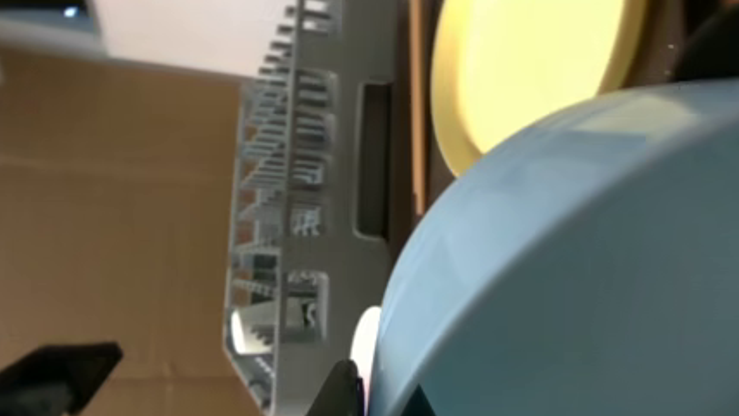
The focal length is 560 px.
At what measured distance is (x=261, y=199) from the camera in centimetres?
96.3

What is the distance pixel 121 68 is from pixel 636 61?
41.50 inches

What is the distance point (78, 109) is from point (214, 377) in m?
0.57

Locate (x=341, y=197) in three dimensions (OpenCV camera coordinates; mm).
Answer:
(-26, -10, 521)

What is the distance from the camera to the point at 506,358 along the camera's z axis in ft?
0.41

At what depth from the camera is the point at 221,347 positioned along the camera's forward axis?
1.08 m

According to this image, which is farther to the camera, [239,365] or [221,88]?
[221,88]

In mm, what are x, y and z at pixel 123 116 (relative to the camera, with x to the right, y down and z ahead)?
(-476, -178, 1075)

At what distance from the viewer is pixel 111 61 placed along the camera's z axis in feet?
3.55

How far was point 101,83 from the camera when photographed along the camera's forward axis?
3.508 ft

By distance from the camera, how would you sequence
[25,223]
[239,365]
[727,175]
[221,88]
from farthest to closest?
[221,88]
[25,223]
[239,365]
[727,175]

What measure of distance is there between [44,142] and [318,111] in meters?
0.75

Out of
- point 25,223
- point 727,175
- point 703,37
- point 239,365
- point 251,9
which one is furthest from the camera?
point 25,223

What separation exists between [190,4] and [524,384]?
90.3 centimetres

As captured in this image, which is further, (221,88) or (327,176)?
(221,88)

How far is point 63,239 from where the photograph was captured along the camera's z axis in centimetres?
101.4

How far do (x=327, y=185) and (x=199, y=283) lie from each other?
2.157 ft

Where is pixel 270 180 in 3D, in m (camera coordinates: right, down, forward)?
(-0.169, -0.047, 0.953)

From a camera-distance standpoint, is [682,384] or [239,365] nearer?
[682,384]

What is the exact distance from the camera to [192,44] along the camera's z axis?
102.9 cm

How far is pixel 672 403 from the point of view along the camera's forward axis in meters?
0.13

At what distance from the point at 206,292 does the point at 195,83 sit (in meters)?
0.42

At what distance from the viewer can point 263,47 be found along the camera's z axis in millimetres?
1035
